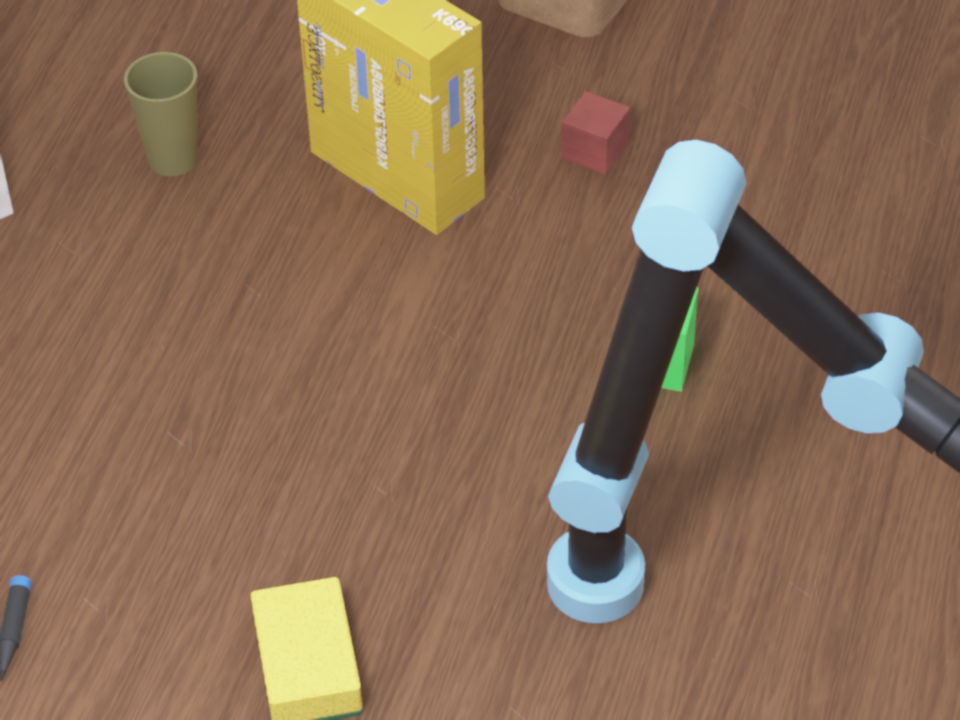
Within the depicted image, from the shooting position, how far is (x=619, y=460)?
190.5 cm

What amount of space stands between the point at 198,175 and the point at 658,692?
0.717m

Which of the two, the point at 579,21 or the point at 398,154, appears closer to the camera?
the point at 398,154

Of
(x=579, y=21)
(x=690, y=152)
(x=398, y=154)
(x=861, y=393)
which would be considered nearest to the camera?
(x=690, y=152)

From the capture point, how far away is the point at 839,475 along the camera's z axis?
2.142m

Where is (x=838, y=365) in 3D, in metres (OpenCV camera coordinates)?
(0.258, 0.004, 1.810)

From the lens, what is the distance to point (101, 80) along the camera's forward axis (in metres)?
2.482

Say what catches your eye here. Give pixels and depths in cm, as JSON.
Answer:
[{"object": "box", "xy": [398, 101], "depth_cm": 224.6}, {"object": "cube", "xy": [595, 132], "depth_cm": 235.4}]

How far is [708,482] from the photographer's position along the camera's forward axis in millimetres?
2139

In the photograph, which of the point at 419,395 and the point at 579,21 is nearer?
the point at 419,395

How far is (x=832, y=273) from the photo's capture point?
2296 mm

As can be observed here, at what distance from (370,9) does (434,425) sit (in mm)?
371

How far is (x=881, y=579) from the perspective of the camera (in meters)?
2.070

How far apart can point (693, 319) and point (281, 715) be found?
1.696 ft

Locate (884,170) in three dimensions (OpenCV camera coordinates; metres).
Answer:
(0.383, -0.179, 2.383)

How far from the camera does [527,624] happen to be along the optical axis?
204.6 cm

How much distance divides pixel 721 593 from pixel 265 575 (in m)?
0.376

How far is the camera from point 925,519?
211.0 centimetres
